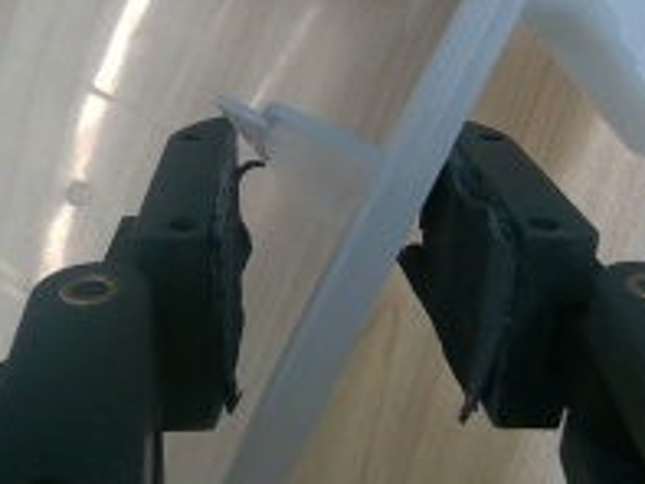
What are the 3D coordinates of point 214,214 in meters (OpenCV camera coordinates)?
(-0.012, -0.003, 0.075)

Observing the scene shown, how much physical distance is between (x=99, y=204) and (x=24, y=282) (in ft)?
0.086

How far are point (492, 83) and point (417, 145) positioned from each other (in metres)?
0.104

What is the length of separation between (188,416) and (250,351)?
0.086 m

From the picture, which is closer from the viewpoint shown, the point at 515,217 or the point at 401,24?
the point at 515,217

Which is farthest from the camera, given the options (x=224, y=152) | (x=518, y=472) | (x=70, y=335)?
(x=518, y=472)

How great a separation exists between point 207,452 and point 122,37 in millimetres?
101

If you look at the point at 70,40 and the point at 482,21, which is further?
the point at 70,40

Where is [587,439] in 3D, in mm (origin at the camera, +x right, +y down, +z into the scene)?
(26, 20, 73)

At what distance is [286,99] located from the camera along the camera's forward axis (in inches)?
6.50

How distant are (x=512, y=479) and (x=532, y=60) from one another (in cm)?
9.1

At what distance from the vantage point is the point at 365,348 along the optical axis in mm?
159

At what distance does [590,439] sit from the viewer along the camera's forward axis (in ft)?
0.239

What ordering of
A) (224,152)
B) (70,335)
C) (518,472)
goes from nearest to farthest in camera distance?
(70,335) → (224,152) → (518,472)

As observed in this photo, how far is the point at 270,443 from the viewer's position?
7.0cm

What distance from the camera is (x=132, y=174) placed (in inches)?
6.59

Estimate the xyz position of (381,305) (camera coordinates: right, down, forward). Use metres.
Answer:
(0.013, 0.014, 0.159)

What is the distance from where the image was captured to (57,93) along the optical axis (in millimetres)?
171

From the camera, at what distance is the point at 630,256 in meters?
0.155

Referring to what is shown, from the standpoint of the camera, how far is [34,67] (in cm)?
17.2

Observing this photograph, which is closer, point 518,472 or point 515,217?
point 515,217

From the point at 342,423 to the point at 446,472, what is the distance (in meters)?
0.024

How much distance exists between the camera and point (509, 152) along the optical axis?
8.7 cm
